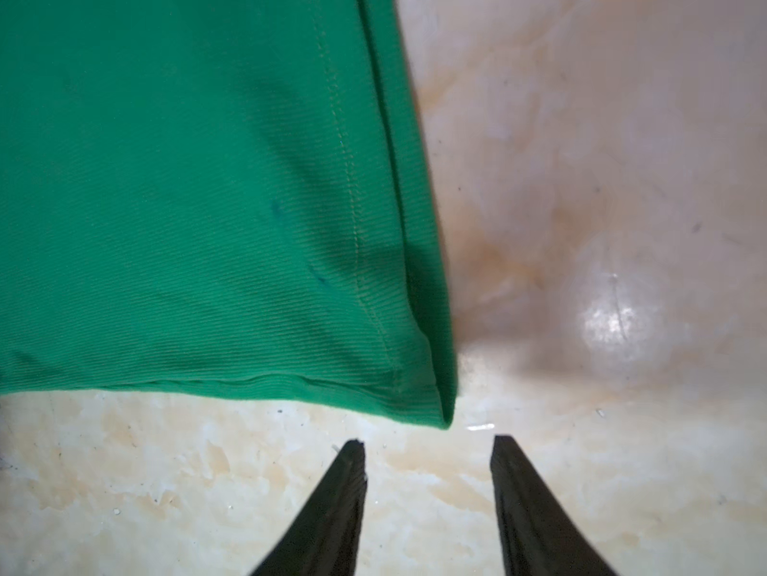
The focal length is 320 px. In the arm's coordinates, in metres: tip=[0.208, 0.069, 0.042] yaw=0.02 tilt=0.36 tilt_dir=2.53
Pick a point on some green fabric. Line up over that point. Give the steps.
Green fabric: pixel (200, 234)
Where the gripper would land: (442, 414)
Gap right in the picture ~ -0.095 m
Gap up in the picture ~ 0.057 m
Picture right, in the arm's axes = (cos(yaw), sin(yaw)) = (cos(0.02), sin(0.02)) = (1.000, 0.020)
Picture up, in the arm's axes = (-sin(yaw), cos(yaw)) = (-0.020, 1.000)
Move = gap right * picture right + gap up * picture up = -0.095 * (1.000, 0.020) + 0.057 * (-0.020, 1.000) = (-0.096, 0.055) m
Goal = tip + move = (0.208, 0.069) + (-0.096, 0.055) = (0.112, 0.124) m
Length of the move = sqrt((-0.096)**2 + 0.055**2) = 0.111 m
Lined up to begin with (within 0.02 m)? 0.111 >= 0.02, so no
